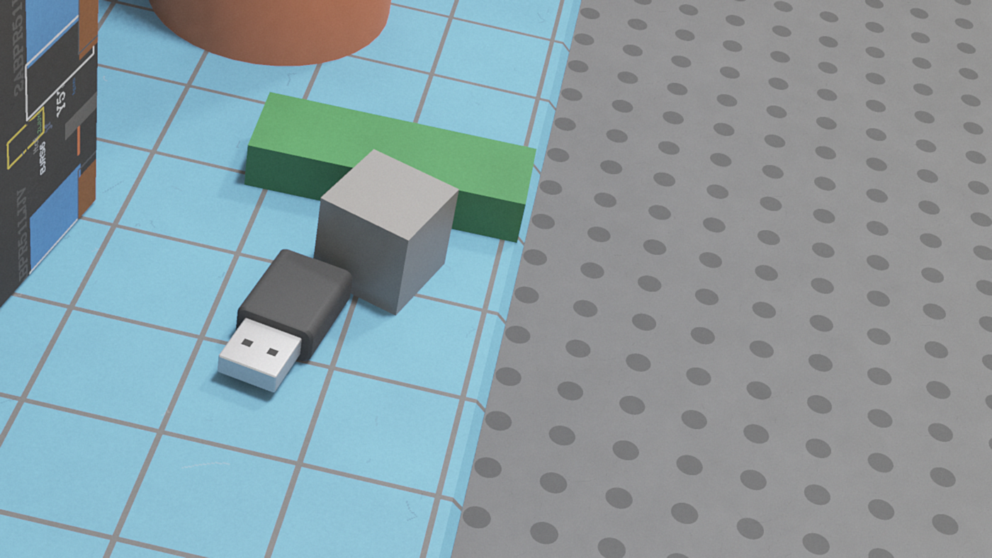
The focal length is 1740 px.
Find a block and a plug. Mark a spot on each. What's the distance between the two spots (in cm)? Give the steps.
Block: at (343, 137), depth ≈ 37.6 cm
Plug: at (284, 319), depth ≈ 33.4 cm
Offset in the image plane ≈ 3.9 cm
Depth offset = 37.6 − 33.4 = 4.2 cm
Straight-line distance = √(offset in the image plane² + depth offset²) = √(3.9² + 4.2²) = 5.7 cm
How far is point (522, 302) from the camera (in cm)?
162.2
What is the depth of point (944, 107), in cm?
198.8
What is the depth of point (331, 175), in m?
0.371
